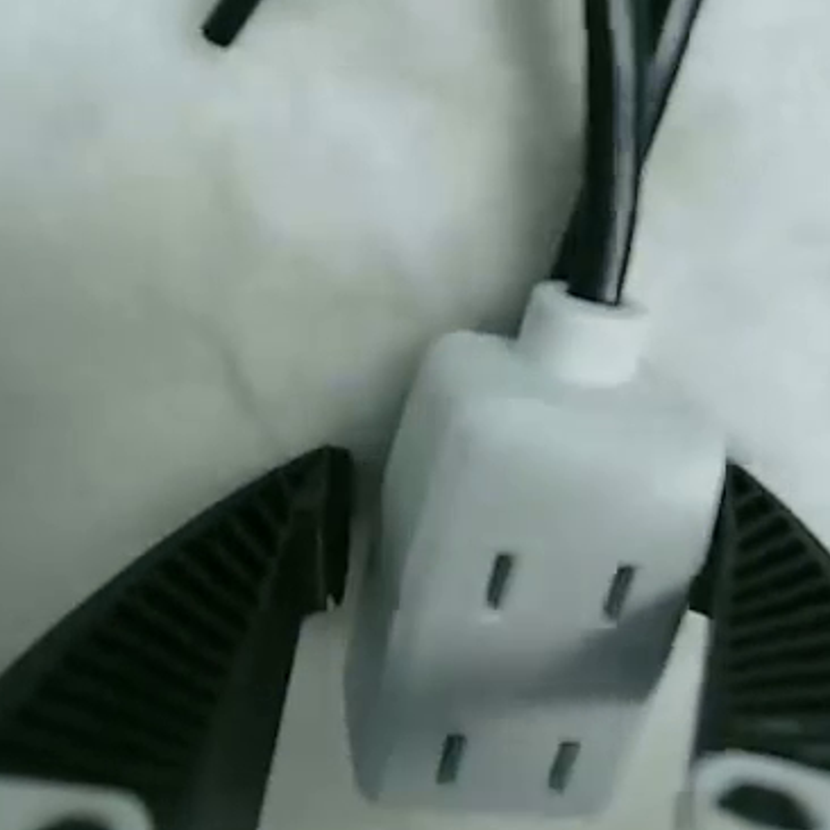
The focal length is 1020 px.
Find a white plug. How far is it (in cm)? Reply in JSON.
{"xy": [552, 481], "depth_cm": 10.8}
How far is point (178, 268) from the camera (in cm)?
12.4
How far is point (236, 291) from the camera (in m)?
0.125
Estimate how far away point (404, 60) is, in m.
0.114
